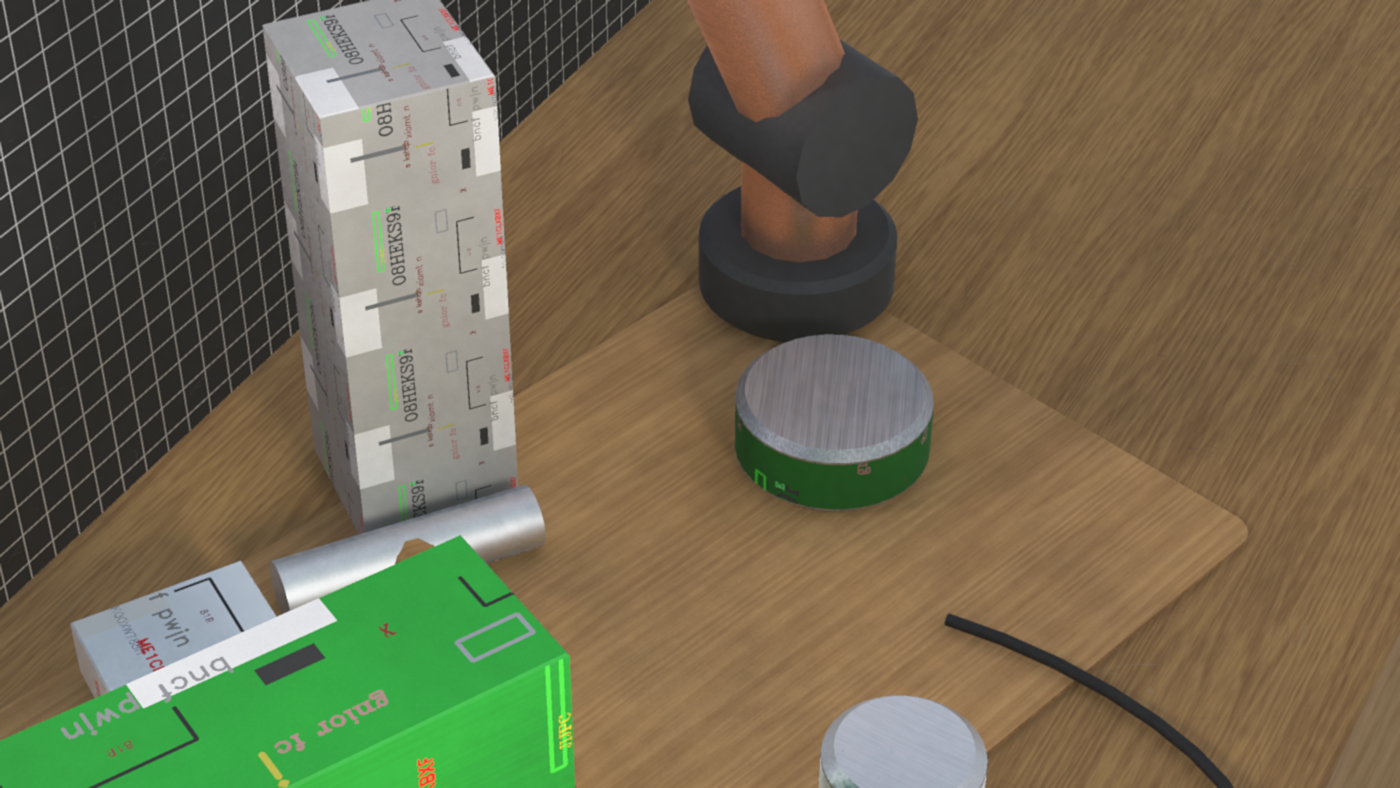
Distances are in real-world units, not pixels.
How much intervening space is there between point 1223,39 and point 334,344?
58.7 cm

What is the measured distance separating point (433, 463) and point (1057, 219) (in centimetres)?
36.6

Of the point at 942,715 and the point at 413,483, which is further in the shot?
the point at 413,483

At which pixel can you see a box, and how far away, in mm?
(396,254), 999 mm

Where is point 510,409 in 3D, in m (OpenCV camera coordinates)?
(-0.078, 0.006, 1.072)

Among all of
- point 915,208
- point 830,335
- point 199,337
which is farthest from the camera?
point 199,337

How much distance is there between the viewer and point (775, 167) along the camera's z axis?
1.13 meters

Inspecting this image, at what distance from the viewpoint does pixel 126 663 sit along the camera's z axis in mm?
996

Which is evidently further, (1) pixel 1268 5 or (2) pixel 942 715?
(1) pixel 1268 5

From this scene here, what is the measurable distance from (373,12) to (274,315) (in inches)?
26.14

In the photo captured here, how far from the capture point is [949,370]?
1.18 meters

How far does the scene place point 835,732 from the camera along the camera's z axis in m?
0.83

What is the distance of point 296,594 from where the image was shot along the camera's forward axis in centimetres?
103.6

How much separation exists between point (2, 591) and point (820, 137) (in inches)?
24.19

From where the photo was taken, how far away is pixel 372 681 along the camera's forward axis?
0.72 meters

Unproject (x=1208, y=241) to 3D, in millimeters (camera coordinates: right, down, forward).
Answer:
(246, -74, 1258)

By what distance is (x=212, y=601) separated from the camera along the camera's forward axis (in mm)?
1022

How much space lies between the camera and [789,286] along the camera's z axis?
1.17m
